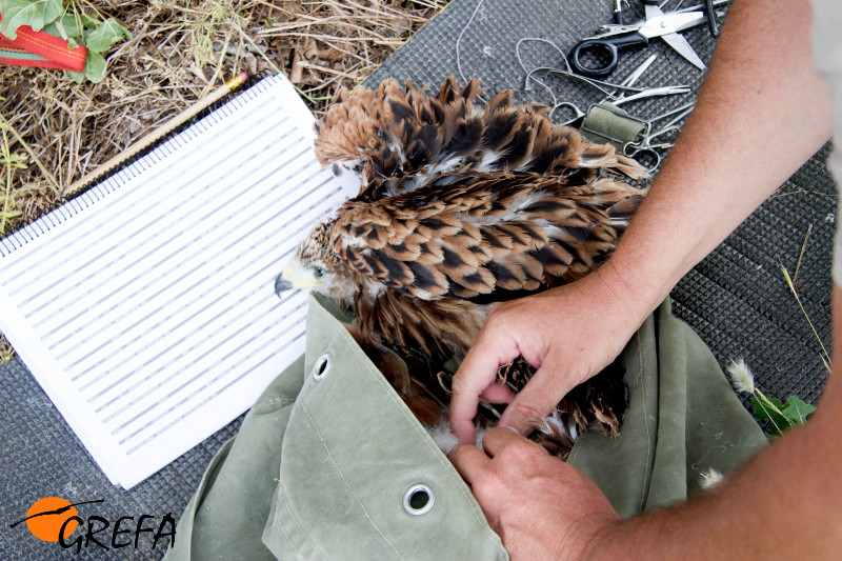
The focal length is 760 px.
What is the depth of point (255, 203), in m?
0.702
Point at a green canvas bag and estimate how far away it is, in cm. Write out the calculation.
Pixel: (401, 478)
Edge pixels: (191, 499), (746, 415)
Size in the image = sqrt((746 - 191)**2 + (499 - 415)**2) = 561 px
Actual size ~ 36.1 cm
Depth = focal length * actual size / size in the image = 760 * 36.1 / 561 = 48.9 cm
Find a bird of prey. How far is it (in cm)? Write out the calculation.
Pixel: (461, 233)
Edge pixels: (357, 87), (606, 432)
Size in the image = sqrt((606 - 357)**2 + (432 - 87)**2) = 425 px
Actual size ~ 30.4 cm
Depth = focal length * actual size / size in the image = 760 * 30.4 / 425 = 54.4 cm
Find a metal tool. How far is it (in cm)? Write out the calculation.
Pixel: (622, 94)
Edge pixels: (549, 115), (687, 86)
Size in the image = sqrt((687 - 549)**2 + (115 - 86)**2) = 141 px
Actual size ~ 12.6 cm
Depth = focal length * actual size / size in the image = 760 * 12.6 / 141 = 67.9 cm
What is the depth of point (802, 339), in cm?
63.2
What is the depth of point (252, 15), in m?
0.764
